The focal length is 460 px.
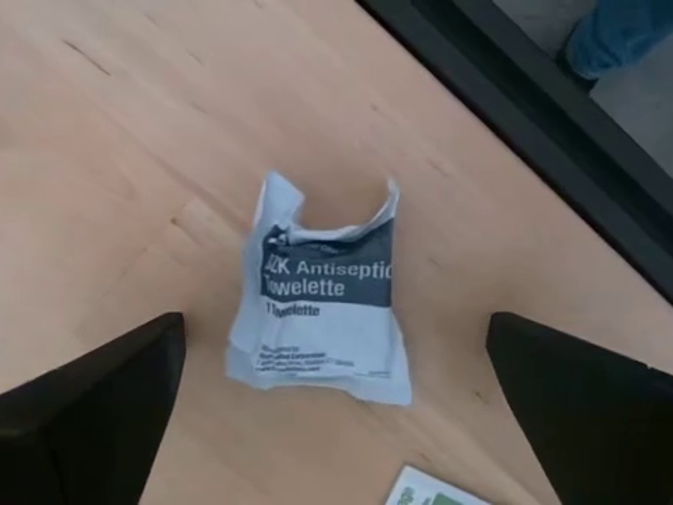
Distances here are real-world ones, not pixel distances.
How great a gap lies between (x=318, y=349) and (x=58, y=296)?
0.068 metres

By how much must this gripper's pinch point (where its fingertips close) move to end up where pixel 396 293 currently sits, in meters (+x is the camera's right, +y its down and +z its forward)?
(0.013, -0.010, 0.006)

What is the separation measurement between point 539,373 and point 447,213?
1.71 inches

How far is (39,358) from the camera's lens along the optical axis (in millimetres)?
111

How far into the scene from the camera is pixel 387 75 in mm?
111

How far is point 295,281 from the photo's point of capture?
10.4cm

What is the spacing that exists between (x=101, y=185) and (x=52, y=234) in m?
0.018

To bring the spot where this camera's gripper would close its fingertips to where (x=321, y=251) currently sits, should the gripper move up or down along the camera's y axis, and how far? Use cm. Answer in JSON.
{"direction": "up", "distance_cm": 2.0}

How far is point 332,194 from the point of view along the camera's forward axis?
11.3cm

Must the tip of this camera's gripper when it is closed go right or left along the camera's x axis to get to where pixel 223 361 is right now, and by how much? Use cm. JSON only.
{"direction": "left", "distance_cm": 3.1}

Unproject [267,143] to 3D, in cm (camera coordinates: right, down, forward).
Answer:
(-1.7, -2.7, 11.1)

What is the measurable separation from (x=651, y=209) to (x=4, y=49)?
0.163m

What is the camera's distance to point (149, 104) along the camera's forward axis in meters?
0.107

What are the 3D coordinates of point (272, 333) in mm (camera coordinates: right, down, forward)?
(-15, 19, 108)

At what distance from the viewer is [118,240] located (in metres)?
0.110

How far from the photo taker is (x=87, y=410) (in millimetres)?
63

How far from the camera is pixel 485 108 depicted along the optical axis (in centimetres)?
11.2

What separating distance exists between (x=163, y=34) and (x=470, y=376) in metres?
0.115

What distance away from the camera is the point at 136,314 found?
11.2 centimetres

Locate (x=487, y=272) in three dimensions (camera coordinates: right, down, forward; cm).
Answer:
(3.8, 0.5, 11.8)

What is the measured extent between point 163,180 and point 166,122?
1.4cm

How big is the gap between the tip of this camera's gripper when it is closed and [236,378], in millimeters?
29
